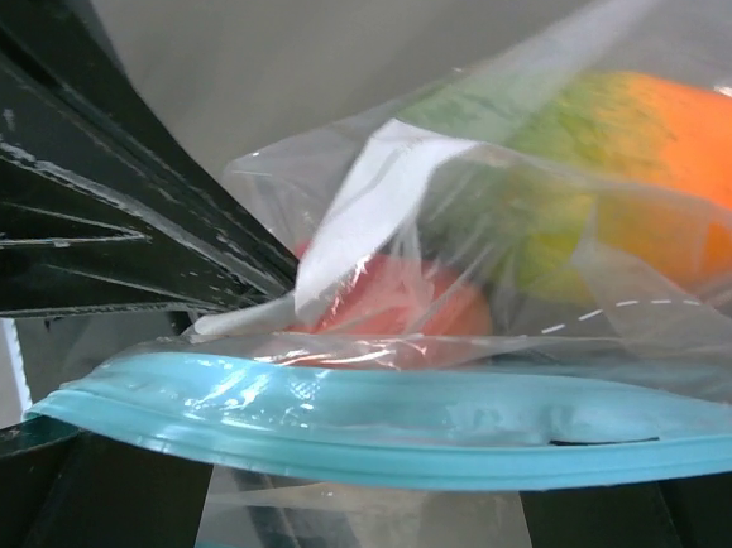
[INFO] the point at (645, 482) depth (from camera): 6.8 cm
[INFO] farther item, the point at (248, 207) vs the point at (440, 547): The point at (248, 207)
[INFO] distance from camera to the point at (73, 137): 9.2 cm
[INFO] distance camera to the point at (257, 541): 20.7 cm
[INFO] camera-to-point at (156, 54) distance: 31.4 cm
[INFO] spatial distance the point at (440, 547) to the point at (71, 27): 18.1 cm
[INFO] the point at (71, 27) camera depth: 9.5 cm
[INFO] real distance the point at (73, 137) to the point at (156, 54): 26.2 cm
